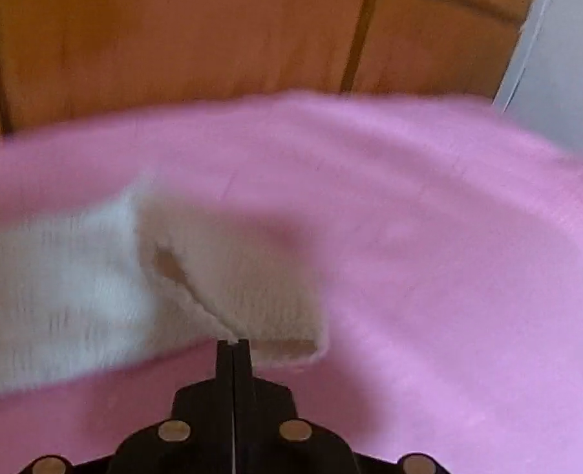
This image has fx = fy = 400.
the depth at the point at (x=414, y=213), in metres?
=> 0.283 m
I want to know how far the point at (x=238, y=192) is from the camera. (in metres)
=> 0.267 m
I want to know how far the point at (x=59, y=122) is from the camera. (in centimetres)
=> 30.2 cm
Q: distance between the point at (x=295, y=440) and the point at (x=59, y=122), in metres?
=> 0.340 m
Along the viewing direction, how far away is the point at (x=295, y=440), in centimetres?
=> 7.8 cm
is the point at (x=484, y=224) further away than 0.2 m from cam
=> yes
